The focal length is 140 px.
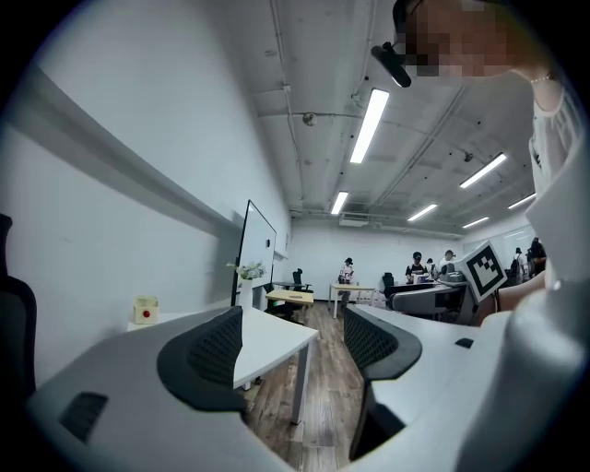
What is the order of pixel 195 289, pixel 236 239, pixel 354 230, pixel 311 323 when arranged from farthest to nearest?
1. pixel 354 230
2. pixel 311 323
3. pixel 236 239
4. pixel 195 289

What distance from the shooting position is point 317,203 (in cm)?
490.2

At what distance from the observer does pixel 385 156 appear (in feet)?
8.38

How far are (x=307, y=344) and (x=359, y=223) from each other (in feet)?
17.46

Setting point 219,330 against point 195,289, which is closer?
point 219,330

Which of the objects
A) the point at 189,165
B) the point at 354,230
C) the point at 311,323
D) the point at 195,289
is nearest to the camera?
the point at 189,165

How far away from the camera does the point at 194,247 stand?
103.8cm

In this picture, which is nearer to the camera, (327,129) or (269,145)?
(327,129)

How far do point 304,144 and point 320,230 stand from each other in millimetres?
3821

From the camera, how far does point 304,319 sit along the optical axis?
10.076 ft

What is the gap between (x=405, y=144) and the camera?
2098 millimetres

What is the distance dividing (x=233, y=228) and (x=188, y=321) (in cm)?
171.7

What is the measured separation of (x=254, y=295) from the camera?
2.46 metres

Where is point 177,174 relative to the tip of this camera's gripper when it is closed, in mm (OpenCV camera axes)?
(-737, -433, 554)

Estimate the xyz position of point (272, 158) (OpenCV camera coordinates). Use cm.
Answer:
(-47.6, -162.6, 265.0)

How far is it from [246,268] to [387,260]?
5.93 m

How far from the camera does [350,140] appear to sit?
229.9cm

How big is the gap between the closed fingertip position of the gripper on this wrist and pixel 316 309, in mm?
4682

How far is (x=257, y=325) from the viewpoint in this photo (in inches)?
28.15

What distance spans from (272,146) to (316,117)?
1184 mm

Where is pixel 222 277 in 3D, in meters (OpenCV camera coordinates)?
(-0.848, 0.493, 1.477)

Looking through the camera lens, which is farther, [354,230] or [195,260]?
[354,230]

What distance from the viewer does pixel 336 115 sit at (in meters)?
1.58

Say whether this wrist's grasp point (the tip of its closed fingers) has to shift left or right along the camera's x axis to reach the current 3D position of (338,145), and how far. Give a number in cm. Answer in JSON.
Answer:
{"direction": "right", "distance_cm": 87.8}

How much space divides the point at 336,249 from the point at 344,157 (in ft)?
11.99

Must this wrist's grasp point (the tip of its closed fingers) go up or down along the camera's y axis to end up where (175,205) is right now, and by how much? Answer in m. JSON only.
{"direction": "up", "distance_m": 0.280}

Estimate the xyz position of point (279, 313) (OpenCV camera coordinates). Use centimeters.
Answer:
(-30.4, 154.0, 251.2)
